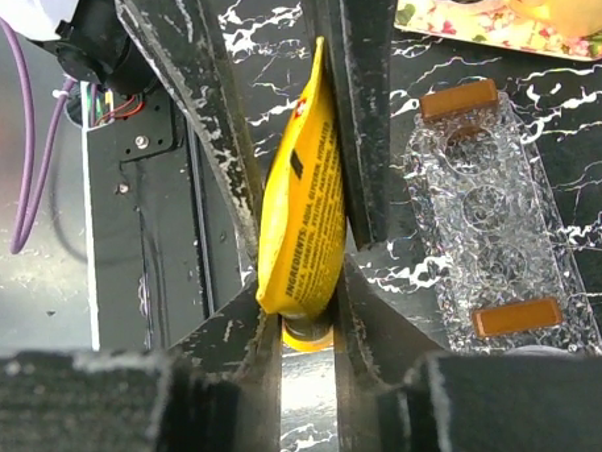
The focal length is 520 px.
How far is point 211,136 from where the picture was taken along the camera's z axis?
0.294ft

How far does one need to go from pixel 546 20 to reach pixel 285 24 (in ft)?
0.852

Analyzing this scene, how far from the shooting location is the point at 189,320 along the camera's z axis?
1.700 ft

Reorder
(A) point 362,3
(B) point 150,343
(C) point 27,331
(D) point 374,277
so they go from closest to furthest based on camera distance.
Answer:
(A) point 362,3, (D) point 374,277, (B) point 150,343, (C) point 27,331

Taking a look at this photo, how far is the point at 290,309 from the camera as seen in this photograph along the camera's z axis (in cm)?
9.7

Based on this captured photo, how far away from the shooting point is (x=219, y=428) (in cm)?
5.1

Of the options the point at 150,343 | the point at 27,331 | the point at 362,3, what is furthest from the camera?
the point at 27,331

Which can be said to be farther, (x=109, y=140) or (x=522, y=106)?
(x=109, y=140)

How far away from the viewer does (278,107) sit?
20.88 inches

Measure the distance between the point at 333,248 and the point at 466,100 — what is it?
33.4 centimetres

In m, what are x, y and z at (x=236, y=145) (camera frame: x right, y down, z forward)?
(-0.011, -0.014, 0.091)

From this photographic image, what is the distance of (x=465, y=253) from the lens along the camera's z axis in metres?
0.387

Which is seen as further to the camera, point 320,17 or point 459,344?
point 459,344

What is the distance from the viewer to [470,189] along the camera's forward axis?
0.393m

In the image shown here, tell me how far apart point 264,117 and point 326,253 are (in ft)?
1.491

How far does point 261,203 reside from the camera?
100mm

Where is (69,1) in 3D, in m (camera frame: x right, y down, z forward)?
(-0.195, -0.188, 0.428)

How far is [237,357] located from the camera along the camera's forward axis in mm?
78

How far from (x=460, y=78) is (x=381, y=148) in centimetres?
42.6

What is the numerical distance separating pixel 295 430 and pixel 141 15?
0.450 metres

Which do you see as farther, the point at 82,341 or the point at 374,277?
the point at 82,341

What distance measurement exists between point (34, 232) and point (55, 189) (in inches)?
2.13

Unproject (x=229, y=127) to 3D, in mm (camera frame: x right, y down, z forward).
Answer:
(-12, -17, 89)
